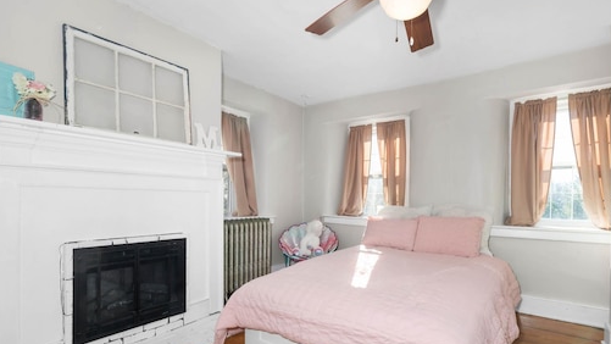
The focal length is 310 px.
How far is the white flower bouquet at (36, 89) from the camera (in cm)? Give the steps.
Edges: (15, 91), (56, 91)
True size ≈ 23.3 cm
Size in the image = 56 - 15 = 41 px
Depth = focal length · true size / size in the image = 310 · 23.3 / 41 = 176.2 cm
